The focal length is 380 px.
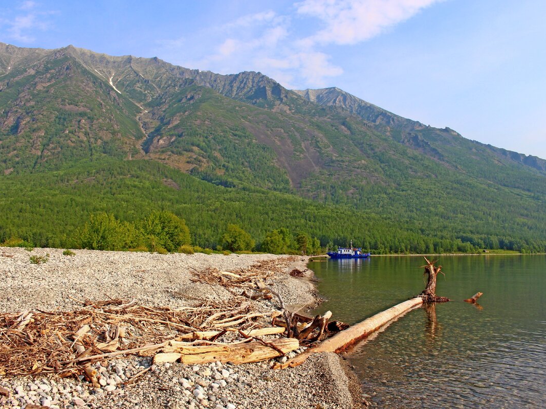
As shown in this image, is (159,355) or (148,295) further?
(148,295)

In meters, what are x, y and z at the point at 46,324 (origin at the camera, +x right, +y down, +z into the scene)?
(-10.05, 5.33, 16.74)

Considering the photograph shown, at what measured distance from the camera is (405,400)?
15.7 metres

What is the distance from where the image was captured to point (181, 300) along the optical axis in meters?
27.8

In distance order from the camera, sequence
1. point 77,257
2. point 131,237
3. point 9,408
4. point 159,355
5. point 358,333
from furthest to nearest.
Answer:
1. point 131,237
2. point 77,257
3. point 358,333
4. point 159,355
5. point 9,408

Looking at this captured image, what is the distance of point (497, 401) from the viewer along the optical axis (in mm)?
15739

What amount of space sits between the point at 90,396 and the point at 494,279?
68.5m

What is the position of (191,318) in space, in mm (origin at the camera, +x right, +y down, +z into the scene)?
(-4703, 6602, 21878)

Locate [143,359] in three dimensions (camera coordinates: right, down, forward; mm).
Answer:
(-5025, 6042, 14682)

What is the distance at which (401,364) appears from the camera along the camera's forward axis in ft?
65.2

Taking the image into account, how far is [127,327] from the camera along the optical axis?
18336mm

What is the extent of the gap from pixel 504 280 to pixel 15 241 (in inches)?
2987

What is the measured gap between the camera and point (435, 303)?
3935 cm

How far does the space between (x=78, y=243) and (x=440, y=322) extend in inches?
2313

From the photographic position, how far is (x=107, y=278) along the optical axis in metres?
31.2

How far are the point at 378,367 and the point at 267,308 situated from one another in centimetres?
1309

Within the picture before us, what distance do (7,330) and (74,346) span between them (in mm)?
3320

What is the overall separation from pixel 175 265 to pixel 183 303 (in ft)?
65.0

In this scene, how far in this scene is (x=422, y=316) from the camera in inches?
1279

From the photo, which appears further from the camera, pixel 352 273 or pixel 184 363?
pixel 352 273

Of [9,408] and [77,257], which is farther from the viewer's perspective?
[77,257]

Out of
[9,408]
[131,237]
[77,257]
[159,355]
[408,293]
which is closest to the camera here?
[9,408]

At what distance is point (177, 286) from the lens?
33.1 metres
